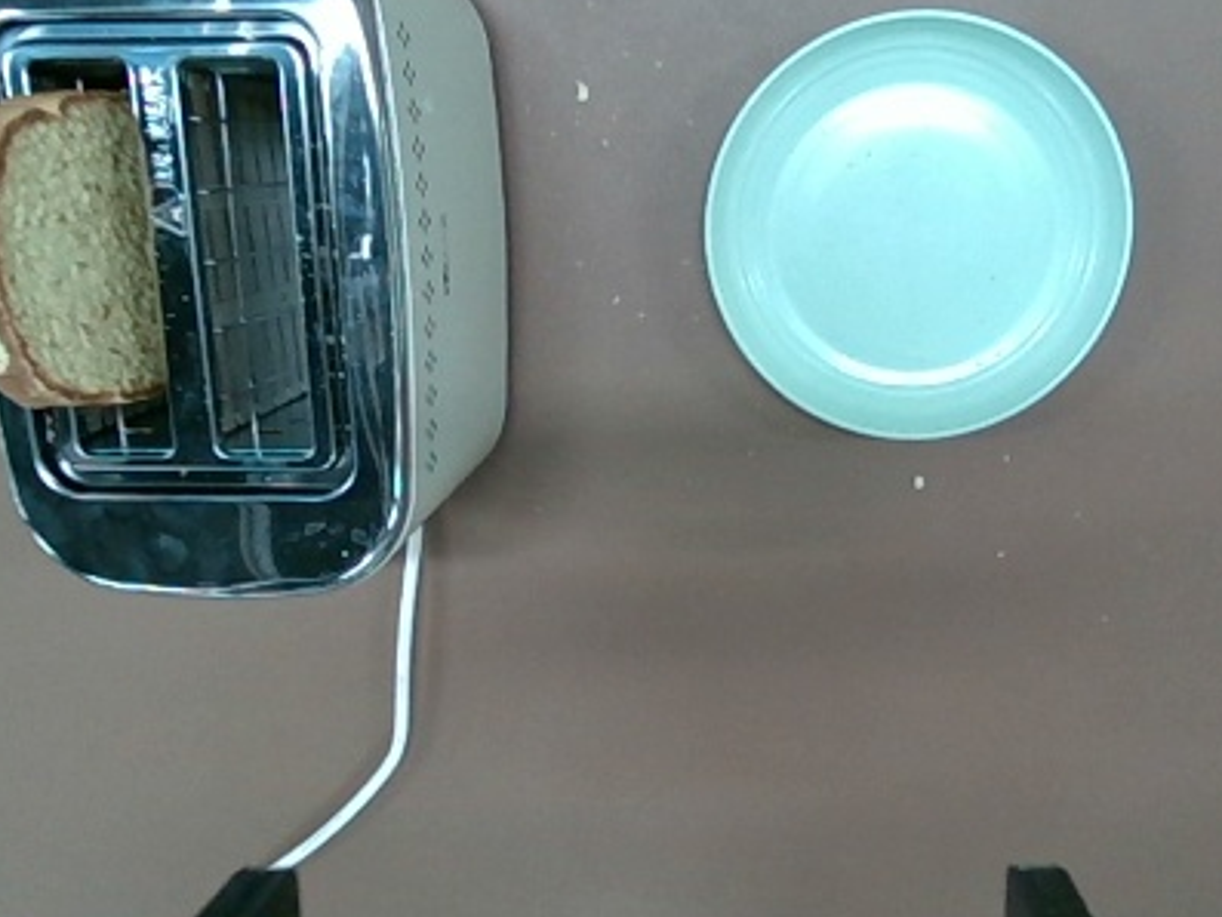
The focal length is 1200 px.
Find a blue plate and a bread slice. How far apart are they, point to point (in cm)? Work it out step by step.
Blue plate: pixel (918, 229), depth ≈ 57.3 cm
Bread slice: pixel (41, 180), depth ≈ 38.3 cm
Difference in the image plane ≈ 31.3 cm
Depth difference = 57.3 - 38.3 = 19.0 cm
Total distance = √(difference in the image plane² + depth difference²) = √(31.3² + 19.0²) = 36.6 cm
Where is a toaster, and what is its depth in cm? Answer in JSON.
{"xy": [303, 72], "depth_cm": 39.6}
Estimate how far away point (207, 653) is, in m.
0.648
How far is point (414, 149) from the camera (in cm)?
43.0
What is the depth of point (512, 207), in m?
0.584
